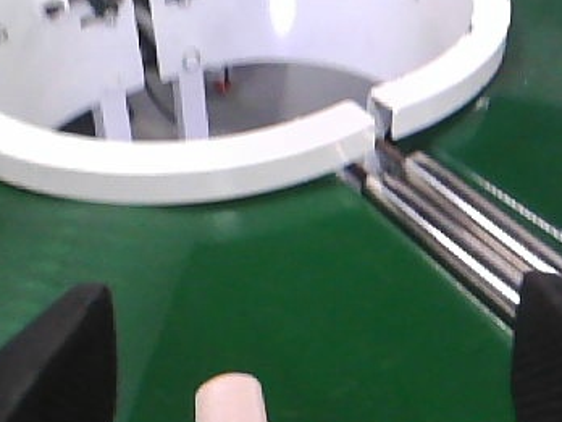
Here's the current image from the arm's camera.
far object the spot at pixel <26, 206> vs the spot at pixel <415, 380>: the spot at pixel <26, 206>
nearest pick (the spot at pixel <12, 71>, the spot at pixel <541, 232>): the spot at pixel <541, 232>
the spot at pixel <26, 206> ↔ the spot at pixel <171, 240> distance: 13 centimetres
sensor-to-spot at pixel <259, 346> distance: 56 centimetres
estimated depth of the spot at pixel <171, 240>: 64 centimetres
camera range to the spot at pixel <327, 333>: 57 centimetres
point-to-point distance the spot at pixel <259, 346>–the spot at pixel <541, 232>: 25 centimetres
